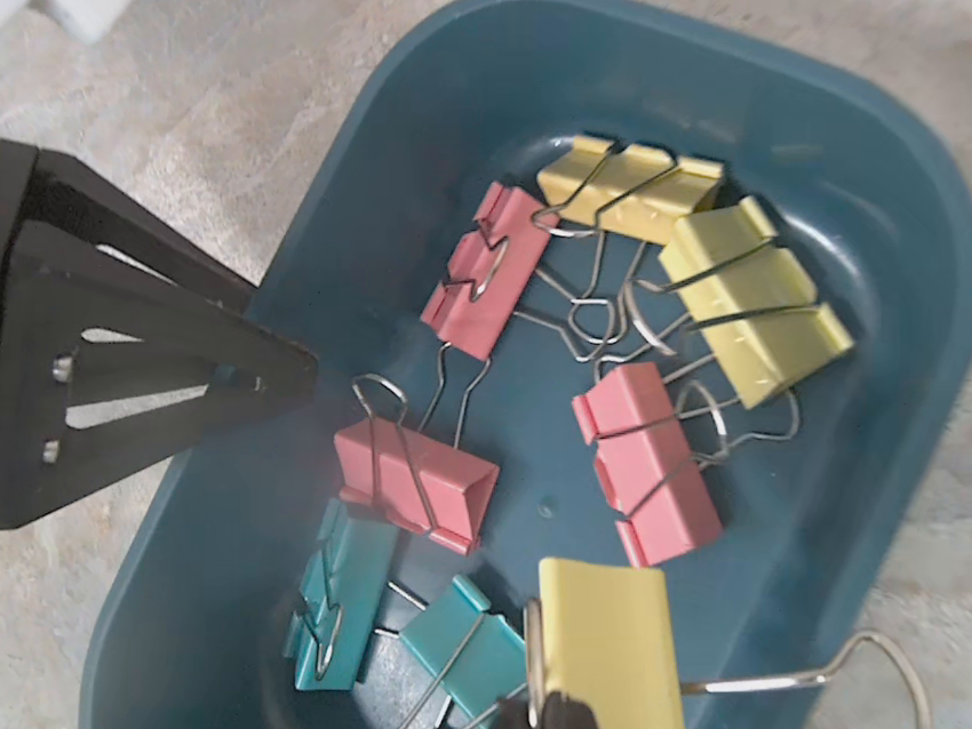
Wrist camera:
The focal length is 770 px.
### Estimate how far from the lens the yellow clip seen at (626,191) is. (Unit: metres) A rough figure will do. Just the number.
0.22

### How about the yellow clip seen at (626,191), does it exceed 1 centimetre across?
Yes.

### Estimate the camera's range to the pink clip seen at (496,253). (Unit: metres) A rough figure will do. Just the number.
0.24

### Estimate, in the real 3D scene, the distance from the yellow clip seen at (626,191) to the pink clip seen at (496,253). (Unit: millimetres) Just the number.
47

